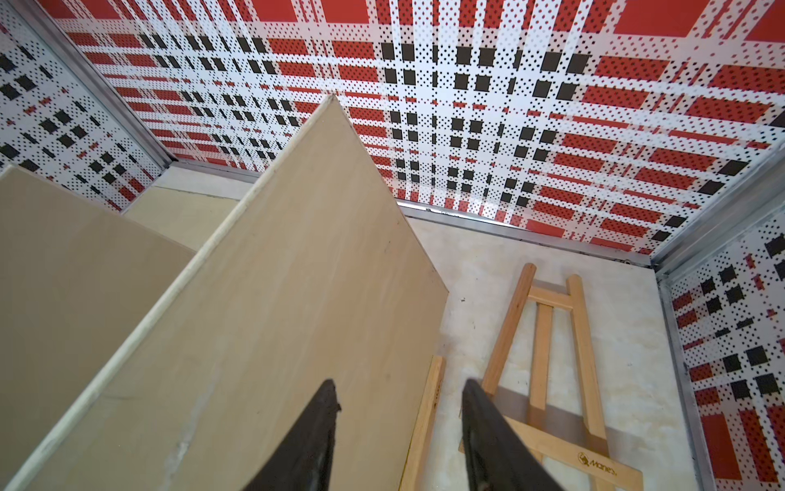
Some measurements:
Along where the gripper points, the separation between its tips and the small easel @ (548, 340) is 24 cm.
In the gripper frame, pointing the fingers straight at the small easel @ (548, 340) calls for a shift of 22 cm right and 21 cm down.
